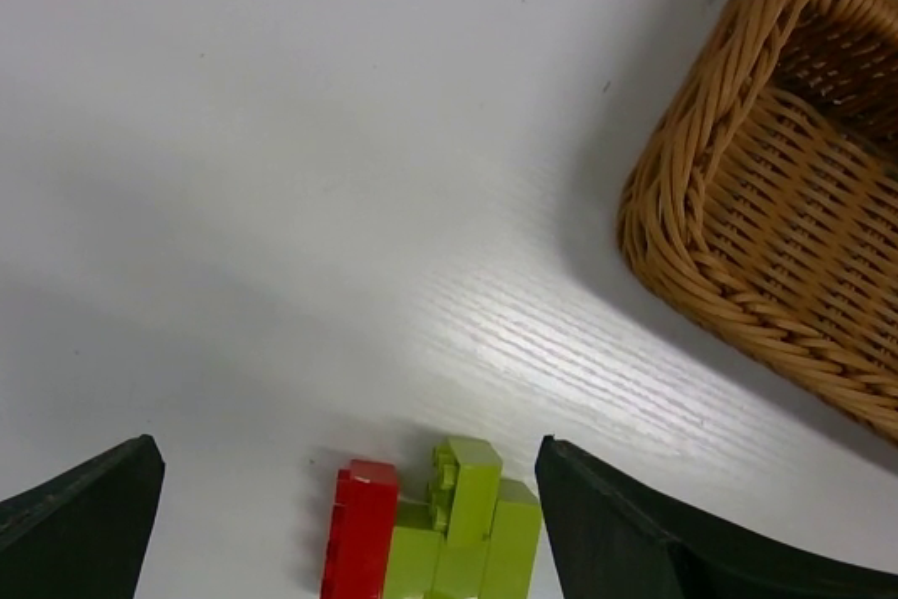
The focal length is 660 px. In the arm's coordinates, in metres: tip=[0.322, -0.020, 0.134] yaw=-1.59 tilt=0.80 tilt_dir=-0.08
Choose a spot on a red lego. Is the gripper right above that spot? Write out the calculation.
Red lego: at (367, 487)
Spot straight below the gripper: (340, 390)
Offset right in the picture ~ 0.011 m
Offset up in the picture ~ -0.034 m
Picture right, in the arm's axes = (cos(yaw), sin(yaw)) = (cos(-1.59), sin(-1.59)) = (-0.019, -1.000)
Picture up, in the arm's axes = (-sin(yaw), cos(yaw)) = (1.000, -0.019)
Move = offset right * picture right + offset up * picture up = 0.011 * (-0.019, -1.000) + (-0.034) * (1.000, -0.019) = (-0.034, -0.010) m
Target = tip + move = (0.322, -0.020) + (-0.034, -0.010) = (0.288, -0.030) m
Length of the move = sqrt((-0.034)**2 + (-0.010)**2) = 0.035 m
Lined up (within 0.02 m)? 0.035 >= 0.02, so no
